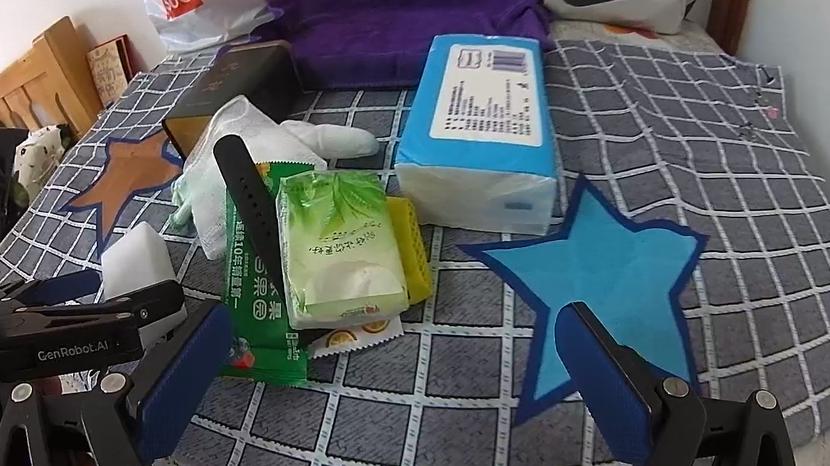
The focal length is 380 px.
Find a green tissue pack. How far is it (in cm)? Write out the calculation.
Pixel: (341, 257)
Opposite edges: (282, 253), (396, 242)
Size in the image = √((396 - 282)² + (253 - 242)²) = 115 px
Actual size ≈ 5.5 cm
Distance from the camera = focal length · actual size / size in the image = 380 · 5.5 / 115 = 18.2 cm
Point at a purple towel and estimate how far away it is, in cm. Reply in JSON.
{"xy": [364, 37], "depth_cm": 43.5}
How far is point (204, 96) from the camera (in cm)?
27.8
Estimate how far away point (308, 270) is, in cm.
16.0
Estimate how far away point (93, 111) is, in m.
0.77
